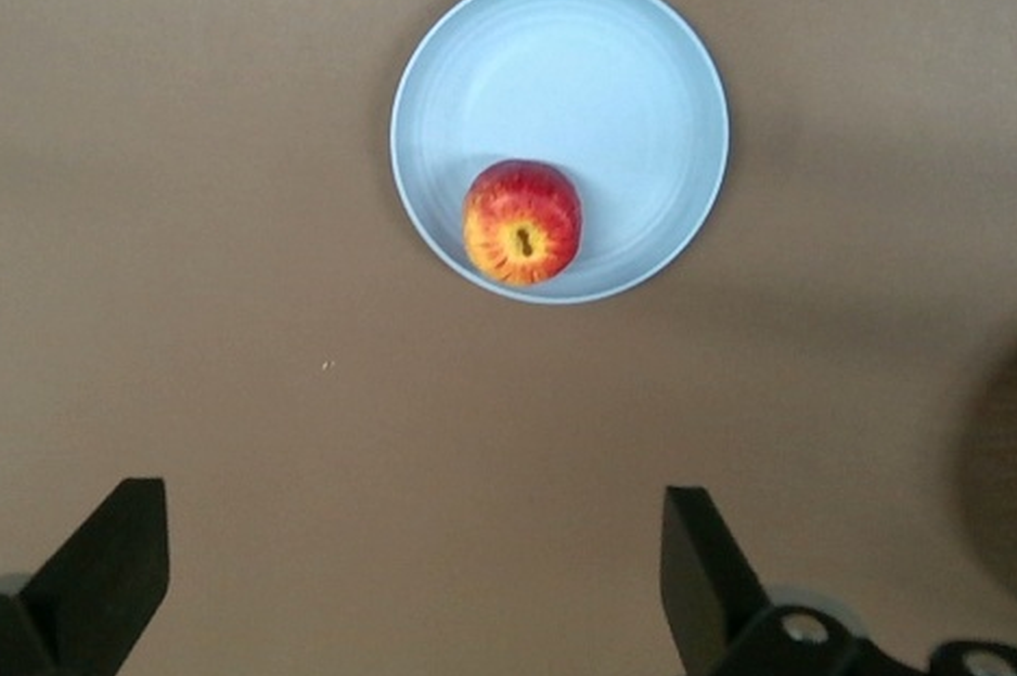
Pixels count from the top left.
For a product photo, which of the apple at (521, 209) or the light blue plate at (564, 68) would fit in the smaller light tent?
the apple
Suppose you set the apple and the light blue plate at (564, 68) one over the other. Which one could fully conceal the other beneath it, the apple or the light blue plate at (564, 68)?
the light blue plate
